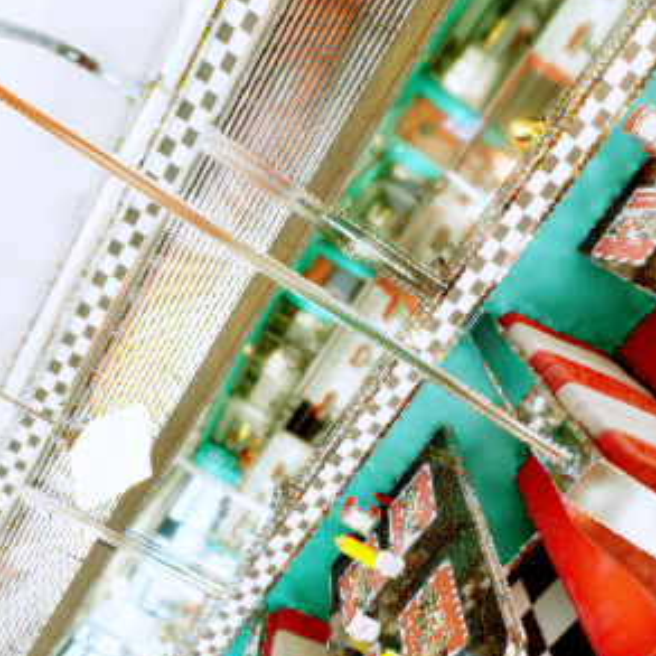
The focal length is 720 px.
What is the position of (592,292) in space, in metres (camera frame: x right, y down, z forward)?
(1.22, -0.14, 3.36)

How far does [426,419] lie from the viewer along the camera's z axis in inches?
139

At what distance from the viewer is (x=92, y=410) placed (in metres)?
3.59

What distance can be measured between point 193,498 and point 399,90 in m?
2.18

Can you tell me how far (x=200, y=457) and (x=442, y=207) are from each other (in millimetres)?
1699

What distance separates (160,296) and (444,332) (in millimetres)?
1343

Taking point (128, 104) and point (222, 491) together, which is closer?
point (128, 104)

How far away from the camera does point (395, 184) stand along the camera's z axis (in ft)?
10.8

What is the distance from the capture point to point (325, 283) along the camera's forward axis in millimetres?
3410

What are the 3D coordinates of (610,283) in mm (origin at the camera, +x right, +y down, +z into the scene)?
(1292, -176, 3343)

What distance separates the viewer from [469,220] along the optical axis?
333 cm

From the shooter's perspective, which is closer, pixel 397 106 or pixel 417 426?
pixel 397 106

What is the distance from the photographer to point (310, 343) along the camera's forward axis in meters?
3.48

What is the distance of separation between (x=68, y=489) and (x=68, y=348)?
79 cm

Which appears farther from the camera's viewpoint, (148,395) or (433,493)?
(148,395)

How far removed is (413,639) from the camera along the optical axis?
7.97ft

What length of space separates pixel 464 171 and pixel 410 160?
0.24 m

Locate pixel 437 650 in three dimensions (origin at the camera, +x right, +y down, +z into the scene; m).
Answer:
(0.37, 1.08, 2.23)

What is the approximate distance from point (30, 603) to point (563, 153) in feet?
11.8

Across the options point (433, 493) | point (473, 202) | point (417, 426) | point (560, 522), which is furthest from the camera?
point (417, 426)

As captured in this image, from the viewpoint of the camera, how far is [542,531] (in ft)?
9.73

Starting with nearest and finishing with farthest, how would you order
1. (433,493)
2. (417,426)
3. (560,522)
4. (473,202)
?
(560,522) < (433,493) < (473,202) < (417,426)

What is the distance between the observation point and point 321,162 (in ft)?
10.6
